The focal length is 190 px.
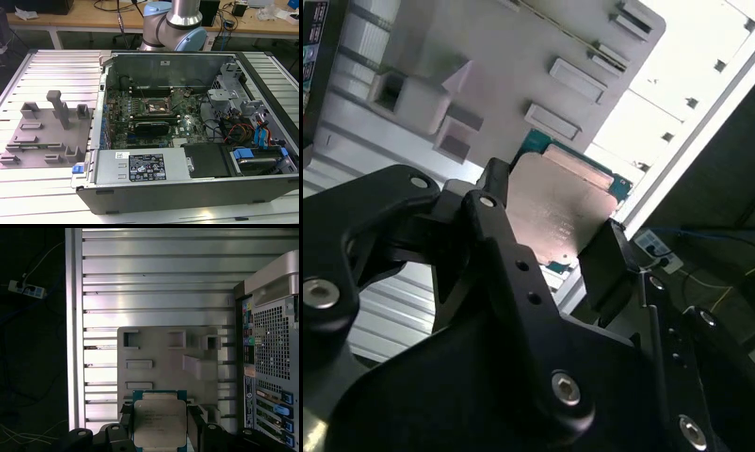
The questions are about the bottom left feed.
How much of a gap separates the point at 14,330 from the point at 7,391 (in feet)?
1.313

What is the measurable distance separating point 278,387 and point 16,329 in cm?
140.3

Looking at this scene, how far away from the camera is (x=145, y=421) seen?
0.143 meters

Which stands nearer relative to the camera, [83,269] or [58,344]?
[83,269]

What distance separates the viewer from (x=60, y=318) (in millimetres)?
1201

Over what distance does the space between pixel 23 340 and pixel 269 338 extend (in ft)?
4.431

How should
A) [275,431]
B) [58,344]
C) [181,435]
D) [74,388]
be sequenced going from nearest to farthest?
1. [181,435]
2. [275,431]
3. [74,388]
4. [58,344]

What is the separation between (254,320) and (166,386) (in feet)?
0.713

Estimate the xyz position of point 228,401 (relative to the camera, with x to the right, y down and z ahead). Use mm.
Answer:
(175, 131, 406)

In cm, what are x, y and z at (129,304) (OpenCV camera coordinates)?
(-4.4, -8.2, 40.4)

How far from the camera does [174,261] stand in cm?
40.6

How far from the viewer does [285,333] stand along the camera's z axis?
26.9cm

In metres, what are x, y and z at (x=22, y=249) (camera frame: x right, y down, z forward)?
(-0.839, -0.616, 1.209)

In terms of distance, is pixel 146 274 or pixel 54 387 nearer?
pixel 146 274

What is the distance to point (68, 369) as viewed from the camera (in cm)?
40.1

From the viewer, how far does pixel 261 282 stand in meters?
0.299

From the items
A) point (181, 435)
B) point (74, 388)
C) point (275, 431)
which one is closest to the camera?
point (181, 435)

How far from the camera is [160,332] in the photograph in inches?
15.70

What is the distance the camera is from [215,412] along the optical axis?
37.3 cm

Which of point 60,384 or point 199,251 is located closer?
point 199,251

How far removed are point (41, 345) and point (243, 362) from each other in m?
1.210

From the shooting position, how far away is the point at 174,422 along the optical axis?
14.3 centimetres

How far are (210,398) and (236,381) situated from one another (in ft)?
0.222
